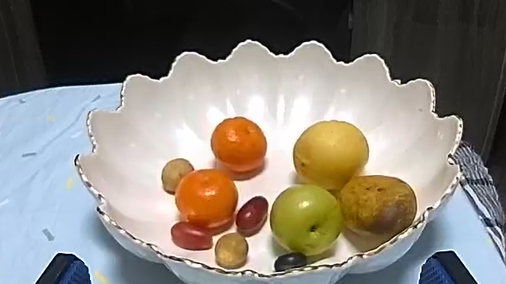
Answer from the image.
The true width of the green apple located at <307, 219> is 0.048 meters.
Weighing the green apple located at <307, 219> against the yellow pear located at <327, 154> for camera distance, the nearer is the green apple.
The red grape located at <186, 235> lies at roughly 0.335 meters from the camera.
